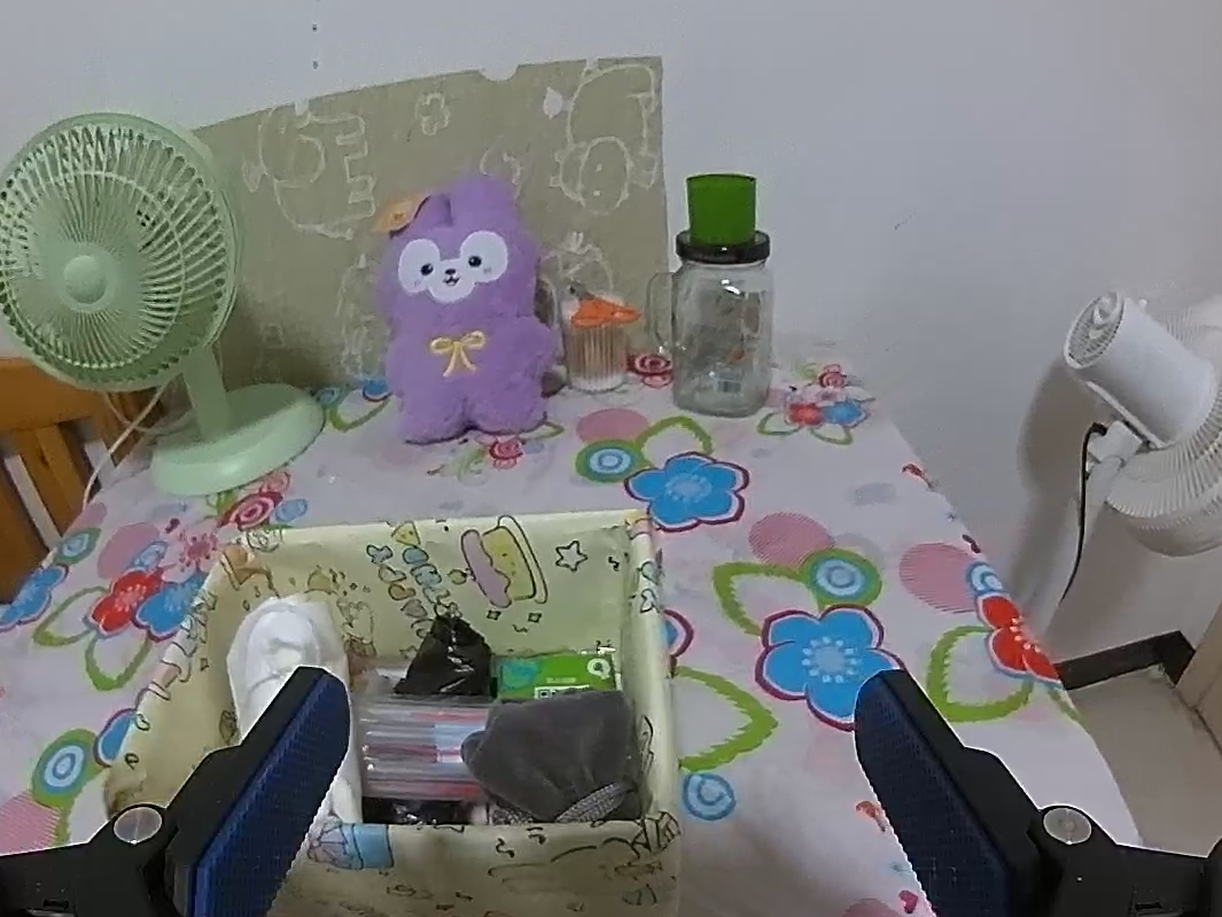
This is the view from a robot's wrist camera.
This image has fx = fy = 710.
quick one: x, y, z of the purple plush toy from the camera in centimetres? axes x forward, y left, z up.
(52.5, 11.1, 15.8)
